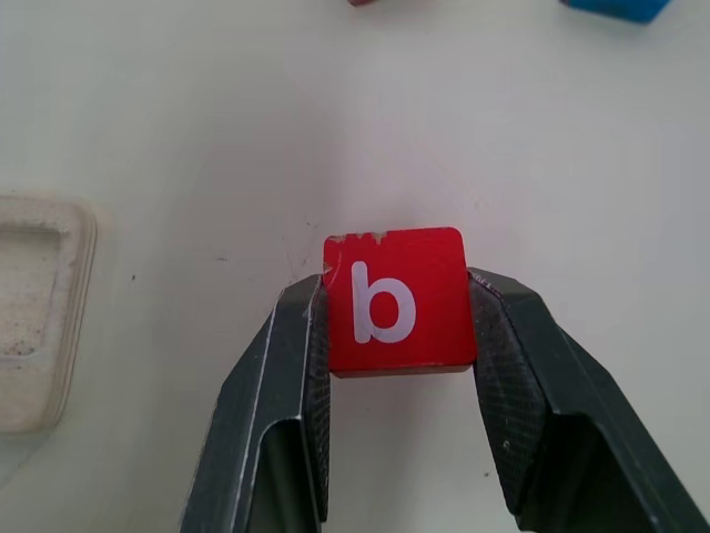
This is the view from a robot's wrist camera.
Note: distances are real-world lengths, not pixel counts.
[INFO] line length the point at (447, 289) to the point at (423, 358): 1.6 cm
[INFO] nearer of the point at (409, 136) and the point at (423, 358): the point at (423, 358)
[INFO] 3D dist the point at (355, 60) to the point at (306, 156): 3.3 cm
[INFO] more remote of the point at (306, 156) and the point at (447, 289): the point at (306, 156)
